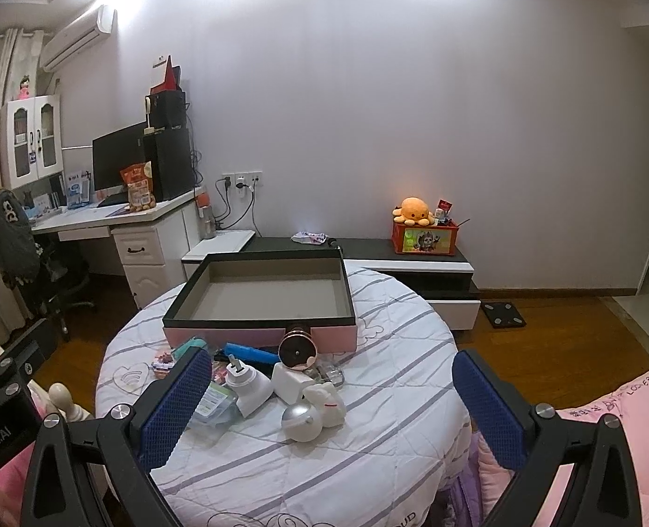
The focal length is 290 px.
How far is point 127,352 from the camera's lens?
14.40 inches

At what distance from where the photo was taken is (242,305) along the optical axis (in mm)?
493

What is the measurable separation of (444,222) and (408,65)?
879 millimetres

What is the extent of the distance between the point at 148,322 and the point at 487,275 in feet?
6.068

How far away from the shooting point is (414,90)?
1.273 meters

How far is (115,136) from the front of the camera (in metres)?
1.297

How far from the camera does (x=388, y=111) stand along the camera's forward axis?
4.389 ft

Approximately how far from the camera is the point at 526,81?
3.723ft

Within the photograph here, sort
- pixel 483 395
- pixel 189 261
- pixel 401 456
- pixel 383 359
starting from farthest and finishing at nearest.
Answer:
pixel 189 261 > pixel 383 359 > pixel 401 456 > pixel 483 395

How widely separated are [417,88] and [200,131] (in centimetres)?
122.5

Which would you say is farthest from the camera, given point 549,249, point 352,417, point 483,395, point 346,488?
point 549,249

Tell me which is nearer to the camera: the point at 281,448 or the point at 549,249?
the point at 281,448

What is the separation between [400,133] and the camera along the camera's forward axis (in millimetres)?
1384

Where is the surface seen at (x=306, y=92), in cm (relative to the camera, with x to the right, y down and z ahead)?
(-9.5, -90.0, 132.3)

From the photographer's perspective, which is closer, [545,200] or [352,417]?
[352,417]

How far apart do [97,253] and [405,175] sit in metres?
2.399

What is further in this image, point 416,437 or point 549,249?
point 549,249

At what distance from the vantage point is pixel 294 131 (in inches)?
55.93

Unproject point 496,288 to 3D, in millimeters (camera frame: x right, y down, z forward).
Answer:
(1163, 164, 1698)

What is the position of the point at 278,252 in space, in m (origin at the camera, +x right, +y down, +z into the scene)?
(-0.093, -0.022, 0.577)

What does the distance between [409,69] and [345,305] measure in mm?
1387

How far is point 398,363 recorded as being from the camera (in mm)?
365

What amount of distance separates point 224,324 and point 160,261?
1.056m
